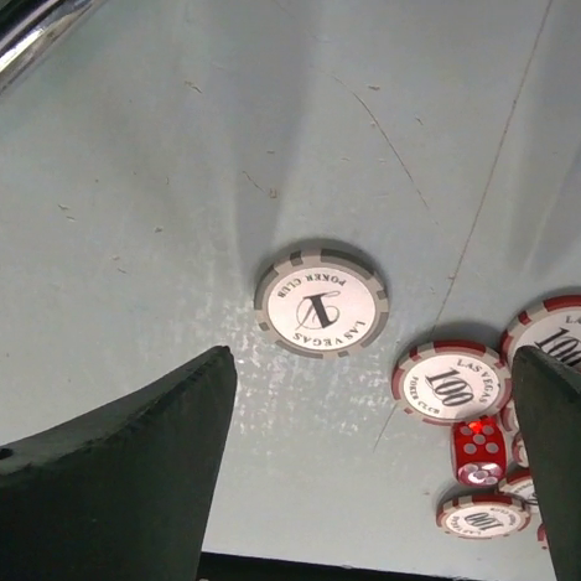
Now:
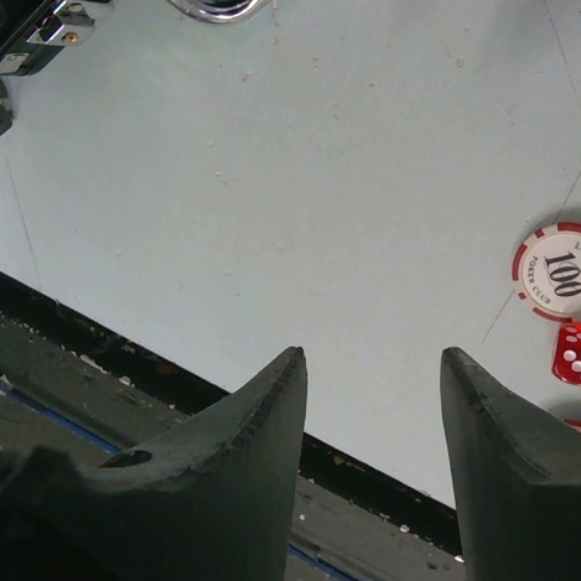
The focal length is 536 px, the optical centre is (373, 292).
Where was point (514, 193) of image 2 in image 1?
[377, 319]
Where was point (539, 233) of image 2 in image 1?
[415, 355]
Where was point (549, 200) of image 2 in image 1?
[419, 319]
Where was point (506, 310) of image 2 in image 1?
[392, 424]
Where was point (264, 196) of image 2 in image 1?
[57, 365]
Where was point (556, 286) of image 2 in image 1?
[444, 399]
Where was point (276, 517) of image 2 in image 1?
on the gripper
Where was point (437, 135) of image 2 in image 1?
[267, 274]
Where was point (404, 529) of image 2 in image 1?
out of view
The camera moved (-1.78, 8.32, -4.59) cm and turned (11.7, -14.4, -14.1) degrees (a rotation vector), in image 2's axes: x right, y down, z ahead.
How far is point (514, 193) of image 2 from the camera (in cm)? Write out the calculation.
In image 1: (377, 319)
Lens distortion: small
Without the rotation = (377, 319) rotated by (-11.7, 14.4, 14.1) degrees = (495, 451)
Shift in y = 451 - 193 = 258 px
Pixels from centre = 451 - 292 = 159 px
Depth = (focal length * move down - pixels from centre * move ahead) / shift = (536 * 8.32 - 159 * (-4.59)) / 258 = (4459.52 - (-729.81)) / 258 = 5189.33 / 258 = 20.1 cm
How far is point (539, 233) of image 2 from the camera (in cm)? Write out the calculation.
In image 1: (415, 355)
Lens distortion: small
Without the rotation = (415, 355) rotated by (-11.7, 14.4, 14.1) degrees = (528, 503)
Shift in y = 503 - 233 = 270 px
Pixels from centre = 503 - 292 = 211 px
Depth = (focal length * move down - pixels from centre * move ahead) / shift = (536 * 8.32 - 211 * (-4.59)) / 270 = (4459.52 - (-968.49)) / 270 = 5428.01 / 270 = 20.1 cm
